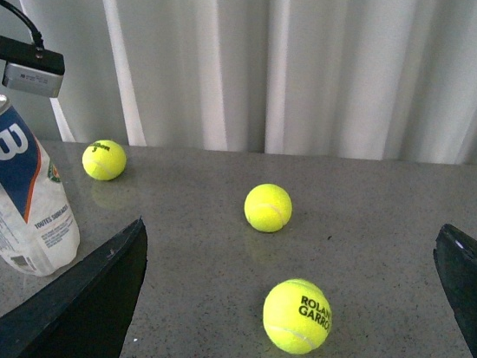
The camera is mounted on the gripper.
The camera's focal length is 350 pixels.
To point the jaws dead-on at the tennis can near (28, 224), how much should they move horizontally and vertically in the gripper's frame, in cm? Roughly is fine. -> left by 25 centimetres, down by 18 centimetres
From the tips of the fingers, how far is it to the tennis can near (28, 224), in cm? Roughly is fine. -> 37 centimetres
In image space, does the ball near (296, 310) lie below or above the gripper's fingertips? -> below
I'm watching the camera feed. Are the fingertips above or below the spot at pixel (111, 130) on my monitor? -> below
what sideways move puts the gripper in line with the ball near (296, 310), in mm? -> right by 28 millimetres
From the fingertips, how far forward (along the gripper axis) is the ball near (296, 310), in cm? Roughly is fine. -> 13 centimetres
